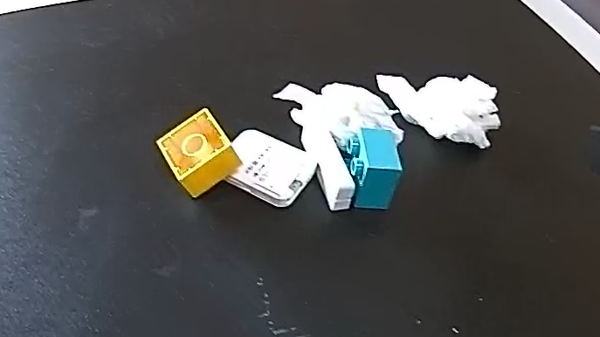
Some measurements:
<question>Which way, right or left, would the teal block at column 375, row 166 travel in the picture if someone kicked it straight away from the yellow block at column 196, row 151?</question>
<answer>Right</answer>
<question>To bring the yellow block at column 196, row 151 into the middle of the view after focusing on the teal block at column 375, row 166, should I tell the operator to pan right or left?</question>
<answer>Left</answer>
